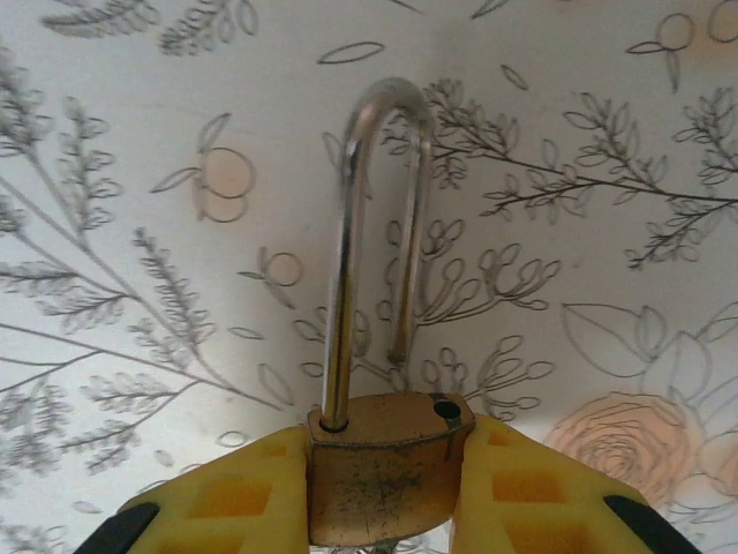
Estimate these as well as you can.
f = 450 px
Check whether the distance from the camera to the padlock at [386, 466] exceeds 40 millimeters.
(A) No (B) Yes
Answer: B
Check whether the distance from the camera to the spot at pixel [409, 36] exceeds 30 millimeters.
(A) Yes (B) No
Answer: A
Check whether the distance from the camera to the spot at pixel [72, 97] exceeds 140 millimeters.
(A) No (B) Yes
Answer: A
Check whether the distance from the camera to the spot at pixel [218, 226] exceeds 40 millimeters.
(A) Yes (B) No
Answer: A
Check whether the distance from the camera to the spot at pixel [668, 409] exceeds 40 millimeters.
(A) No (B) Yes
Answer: B
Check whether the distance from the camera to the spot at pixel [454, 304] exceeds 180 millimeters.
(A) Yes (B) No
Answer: B
